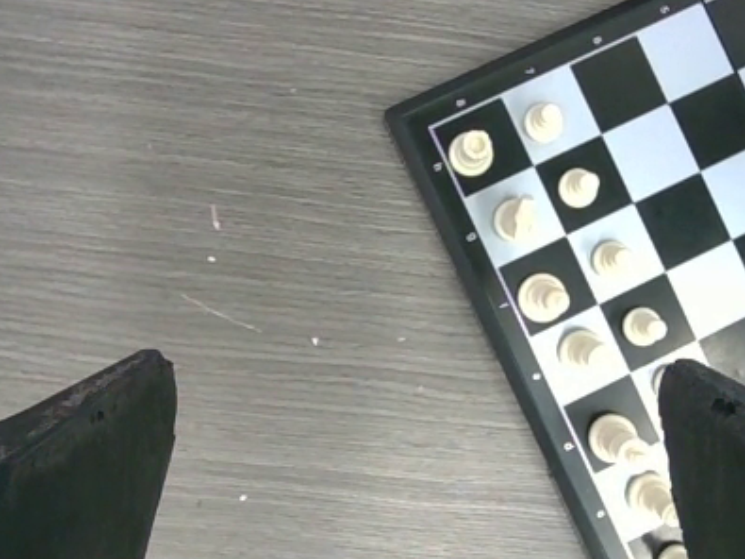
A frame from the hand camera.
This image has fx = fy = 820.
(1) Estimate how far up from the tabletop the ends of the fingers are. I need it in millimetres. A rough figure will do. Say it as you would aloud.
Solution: Two hundred millimetres.
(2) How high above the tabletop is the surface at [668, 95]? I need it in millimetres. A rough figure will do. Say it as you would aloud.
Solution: Sixteen millimetres.
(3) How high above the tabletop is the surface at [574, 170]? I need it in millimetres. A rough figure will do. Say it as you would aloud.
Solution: Twenty millimetres.
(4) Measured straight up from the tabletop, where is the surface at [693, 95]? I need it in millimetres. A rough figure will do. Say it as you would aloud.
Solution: Sixteen millimetres.
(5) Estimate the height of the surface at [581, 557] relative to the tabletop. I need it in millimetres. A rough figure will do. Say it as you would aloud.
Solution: Zero millimetres.
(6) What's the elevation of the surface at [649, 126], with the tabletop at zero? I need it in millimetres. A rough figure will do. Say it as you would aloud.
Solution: Sixteen millimetres.
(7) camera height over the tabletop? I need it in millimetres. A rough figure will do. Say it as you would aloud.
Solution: Three hundred fifty millimetres.
